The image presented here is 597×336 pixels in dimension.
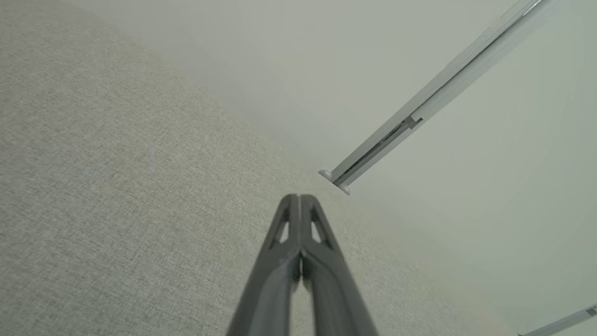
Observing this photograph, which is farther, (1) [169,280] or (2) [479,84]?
(2) [479,84]

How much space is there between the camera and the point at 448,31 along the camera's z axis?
0.640 m

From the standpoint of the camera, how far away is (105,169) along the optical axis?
0.216 metres

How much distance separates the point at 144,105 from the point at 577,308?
59.16 inches

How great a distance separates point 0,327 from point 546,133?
0.979m

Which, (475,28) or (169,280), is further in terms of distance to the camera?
(475,28)

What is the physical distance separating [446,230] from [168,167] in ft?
2.894

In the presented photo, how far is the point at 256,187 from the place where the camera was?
0.319 meters

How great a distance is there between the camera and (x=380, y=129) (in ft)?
2.502

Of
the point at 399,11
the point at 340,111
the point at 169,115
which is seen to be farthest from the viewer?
the point at 340,111

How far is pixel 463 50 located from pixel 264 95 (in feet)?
1.532

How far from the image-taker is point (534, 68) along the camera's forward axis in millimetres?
655

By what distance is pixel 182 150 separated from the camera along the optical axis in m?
0.283

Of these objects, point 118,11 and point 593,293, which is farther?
point 593,293

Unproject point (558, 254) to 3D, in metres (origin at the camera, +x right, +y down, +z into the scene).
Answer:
(0.843, 0.278, 0.896)

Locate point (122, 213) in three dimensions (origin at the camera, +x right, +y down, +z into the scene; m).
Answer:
(-0.118, 0.031, 0.200)

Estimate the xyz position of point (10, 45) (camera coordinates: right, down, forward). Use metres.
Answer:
(-0.240, -0.102, 0.246)

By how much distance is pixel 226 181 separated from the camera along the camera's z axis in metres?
0.293

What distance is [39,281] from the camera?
5.79 inches

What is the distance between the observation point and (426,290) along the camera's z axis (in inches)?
16.45

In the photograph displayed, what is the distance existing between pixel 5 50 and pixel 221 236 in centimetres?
23.2

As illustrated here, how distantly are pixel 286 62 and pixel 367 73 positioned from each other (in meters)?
0.191

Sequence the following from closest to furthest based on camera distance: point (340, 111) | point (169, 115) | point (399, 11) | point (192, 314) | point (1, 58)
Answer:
point (192, 314)
point (1, 58)
point (169, 115)
point (399, 11)
point (340, 111)
